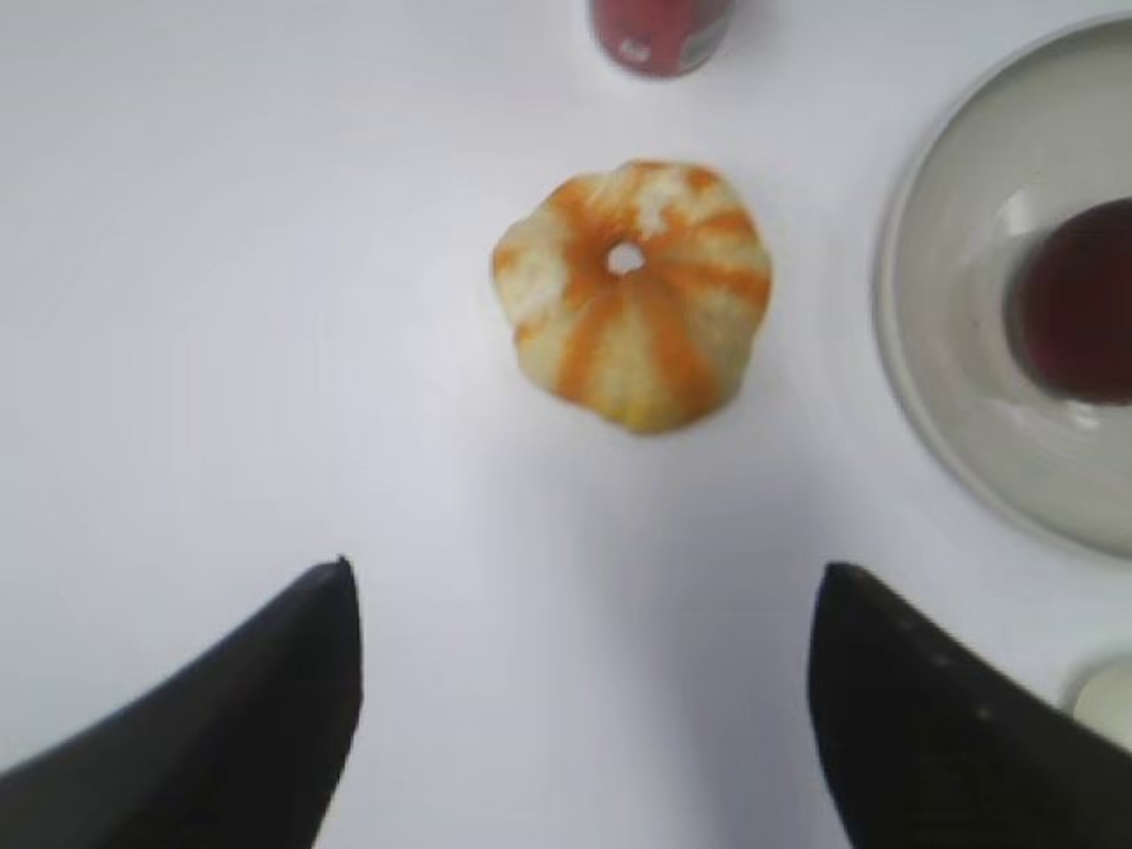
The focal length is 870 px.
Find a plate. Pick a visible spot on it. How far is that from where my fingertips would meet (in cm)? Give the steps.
Where the fingertips would meet: pixel (582, 624), depth ≈ 12.0 cm
Plate: pixel (938, 390), depth ≈ 32.6 cm
Ahead = object depth - fingertip depth = 32.6 - 12.0 = 20.6 cm
Right of the fingertips ≈ 13.6 cm
Down from the fingertips ≈ -3.4 cm
Total distance = √(ahead² + right² + down²) = √(20.6² + 13.6² + (-3.4)²) = 24.9 cm
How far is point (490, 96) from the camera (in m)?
0.345
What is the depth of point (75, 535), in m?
0.345
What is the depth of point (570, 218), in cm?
32.1
